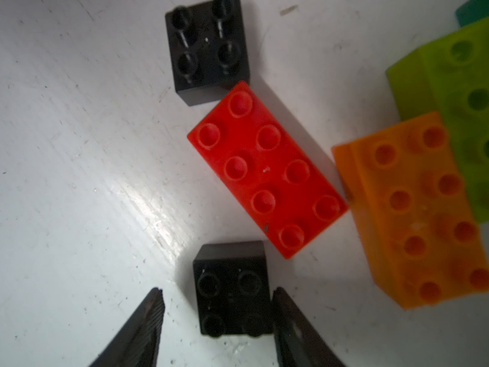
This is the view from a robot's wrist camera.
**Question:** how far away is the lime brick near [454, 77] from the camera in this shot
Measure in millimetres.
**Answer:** 71 mm.

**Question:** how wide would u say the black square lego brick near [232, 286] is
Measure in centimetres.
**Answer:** 3.1 cm.

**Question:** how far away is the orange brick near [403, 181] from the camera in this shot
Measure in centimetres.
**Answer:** 7.5 cm.

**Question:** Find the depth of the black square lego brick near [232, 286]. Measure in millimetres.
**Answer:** 90 mm.

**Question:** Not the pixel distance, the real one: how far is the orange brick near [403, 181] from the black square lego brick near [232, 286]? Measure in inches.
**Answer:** 3.0 in.

